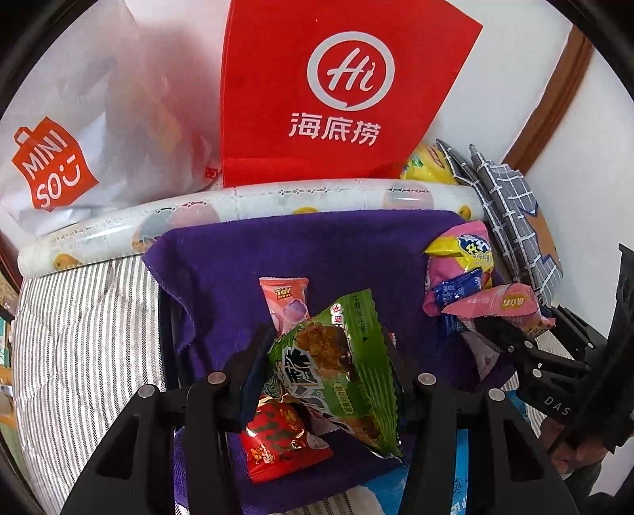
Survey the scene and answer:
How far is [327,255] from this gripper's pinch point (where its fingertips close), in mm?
107

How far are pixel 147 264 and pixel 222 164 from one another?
0.416ft

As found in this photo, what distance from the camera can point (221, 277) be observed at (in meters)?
0.190

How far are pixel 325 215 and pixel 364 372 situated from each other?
16.8 centimetres

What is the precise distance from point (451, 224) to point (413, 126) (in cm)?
12.9

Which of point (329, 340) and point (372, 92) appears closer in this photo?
point (329, 340)

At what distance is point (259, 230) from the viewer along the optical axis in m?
0.198

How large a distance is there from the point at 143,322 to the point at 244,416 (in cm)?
15.1

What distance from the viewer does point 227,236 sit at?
187 millimetres

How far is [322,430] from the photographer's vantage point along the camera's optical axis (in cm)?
13.9

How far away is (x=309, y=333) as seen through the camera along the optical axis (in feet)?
0.270

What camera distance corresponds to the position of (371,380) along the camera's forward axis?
0.070m

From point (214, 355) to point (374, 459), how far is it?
132mm

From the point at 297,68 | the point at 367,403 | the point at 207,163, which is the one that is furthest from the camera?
the point at 207,163

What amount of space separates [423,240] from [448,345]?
0.124 meters

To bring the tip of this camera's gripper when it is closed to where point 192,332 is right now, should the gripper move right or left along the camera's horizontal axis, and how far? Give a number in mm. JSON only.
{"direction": "left", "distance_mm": 86}

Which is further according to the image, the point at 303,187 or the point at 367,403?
the point at 303,187

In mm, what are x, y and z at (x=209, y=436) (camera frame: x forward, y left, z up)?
(47, 29, -43)

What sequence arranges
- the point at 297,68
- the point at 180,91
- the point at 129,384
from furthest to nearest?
the point at 180,91 > the point at 297,68 > the point at 129,384

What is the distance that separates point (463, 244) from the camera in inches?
8.17

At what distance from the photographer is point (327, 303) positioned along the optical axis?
0.202 metres

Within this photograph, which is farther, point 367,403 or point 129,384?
point 129,384

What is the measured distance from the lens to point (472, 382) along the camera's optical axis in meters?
0.187

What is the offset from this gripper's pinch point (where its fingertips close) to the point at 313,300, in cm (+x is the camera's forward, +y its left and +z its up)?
(7.0, 0.7, 1.0)

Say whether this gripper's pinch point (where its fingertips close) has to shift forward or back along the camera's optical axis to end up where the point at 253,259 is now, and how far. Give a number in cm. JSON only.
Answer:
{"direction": "forward", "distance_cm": 7.2}

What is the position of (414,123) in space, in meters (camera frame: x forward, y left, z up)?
(0.223, -0.103, 0.163)

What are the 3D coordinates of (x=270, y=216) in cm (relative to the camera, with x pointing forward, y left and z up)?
(20.0, 4.3, 4.5)
